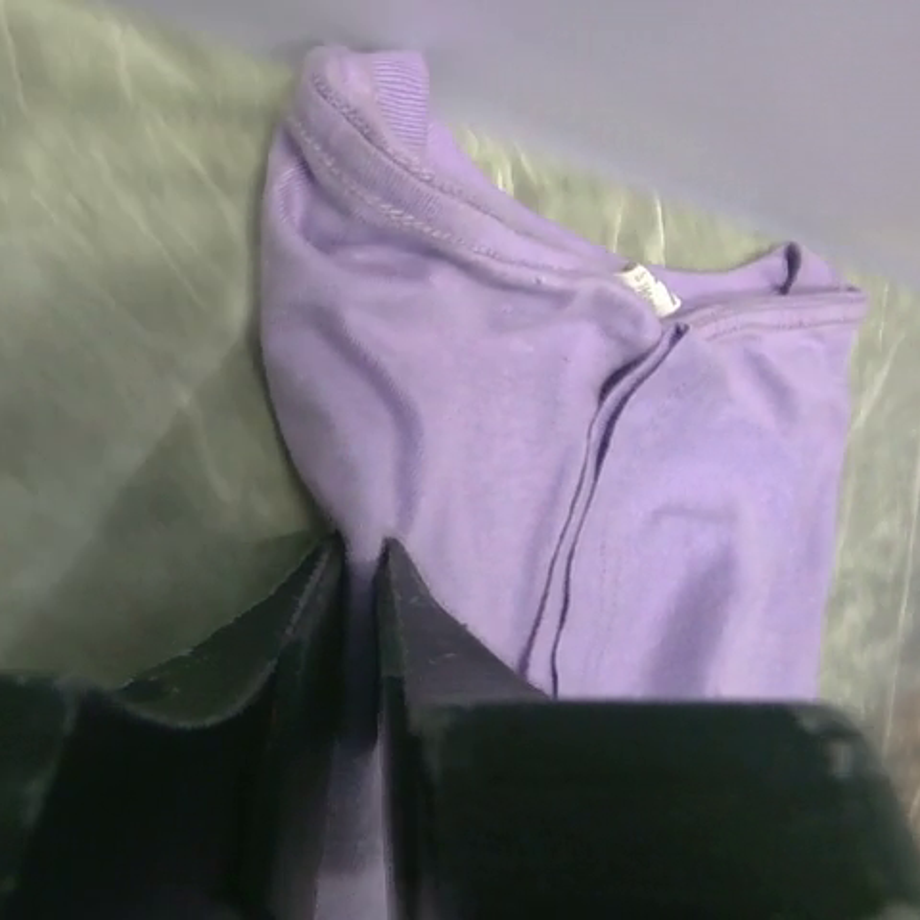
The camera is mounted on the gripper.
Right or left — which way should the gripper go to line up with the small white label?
Right.
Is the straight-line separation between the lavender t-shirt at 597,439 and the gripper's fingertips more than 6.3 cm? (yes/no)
Yes.
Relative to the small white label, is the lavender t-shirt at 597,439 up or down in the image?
Down.
